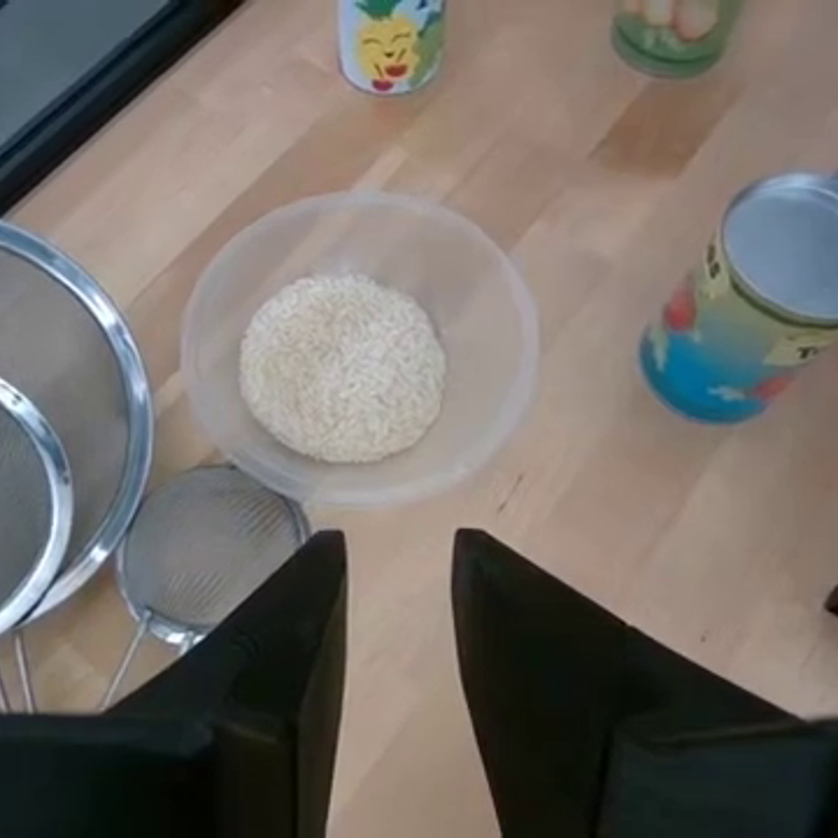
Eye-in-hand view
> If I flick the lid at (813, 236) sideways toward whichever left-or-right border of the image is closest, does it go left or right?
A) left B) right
B)
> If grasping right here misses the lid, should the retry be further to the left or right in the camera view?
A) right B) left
A)
